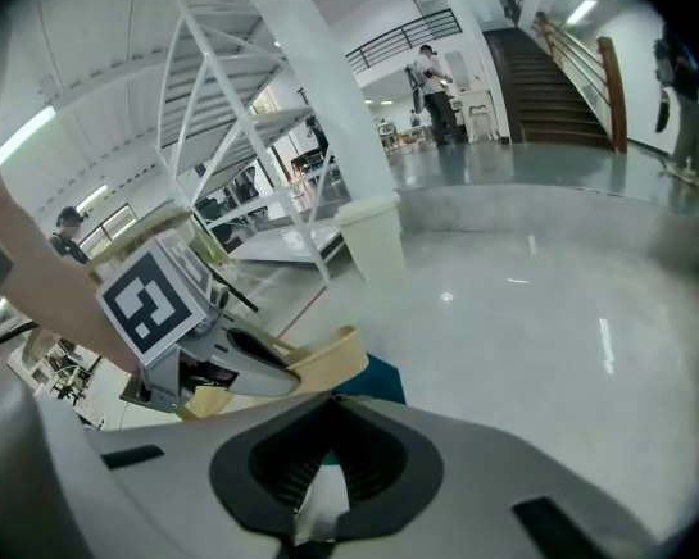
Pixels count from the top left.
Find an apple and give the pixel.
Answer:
Apple not found.
If you stretched a string from the spot at 398,189 straight to the container at 327,357, how long would it be? No need to be exact.
Answer:
About 4 ft.
